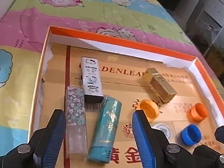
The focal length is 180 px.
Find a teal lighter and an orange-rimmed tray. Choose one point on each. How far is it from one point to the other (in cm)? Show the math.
Teal lighter: at (105, 130), depth ≈ 18.5 cm
Orange-rimmed tray: at (120, 39), depth ≈ 29.8 cm
Offset across the image ≈ 11.8 cm
Depth offset = 29.8 - 18.5 = 11.3 cm
Distance = √(offset across the image² + depth offset²) = √(11.8² + 11.3²) = 16.3 cm
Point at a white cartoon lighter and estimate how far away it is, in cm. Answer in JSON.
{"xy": [92, 79], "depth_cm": 23.2}
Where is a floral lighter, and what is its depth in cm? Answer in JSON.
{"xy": [75, 118], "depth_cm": 17.7}
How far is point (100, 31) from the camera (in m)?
0.356
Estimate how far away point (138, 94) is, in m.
0.254
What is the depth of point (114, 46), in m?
0.303
